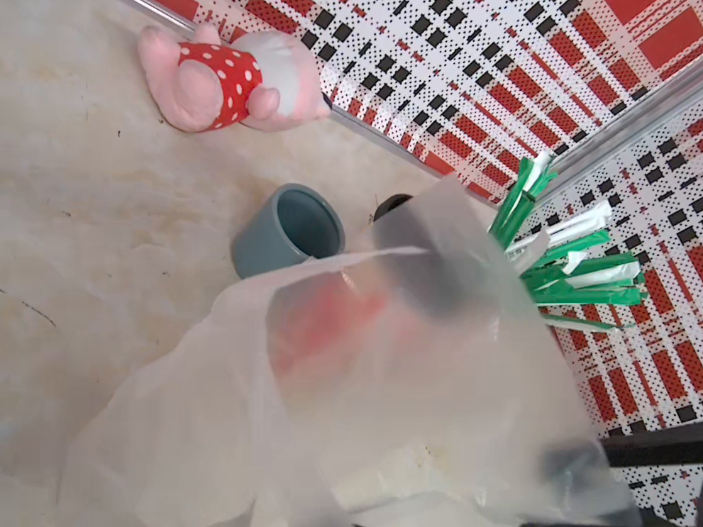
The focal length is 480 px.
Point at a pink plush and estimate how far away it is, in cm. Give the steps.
Location: (251, 84)
Opposite edges: (147, 78), (318, 78)
Span in the image = 318 - 147 = 171 px
Physical span: about 16.5 cm
Depth = focal length * physical span / span in the image = 480 * 16.5 / 171 = 46.3 cm
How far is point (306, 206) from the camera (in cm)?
42.6
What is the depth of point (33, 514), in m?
0.261
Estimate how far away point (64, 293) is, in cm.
32.0
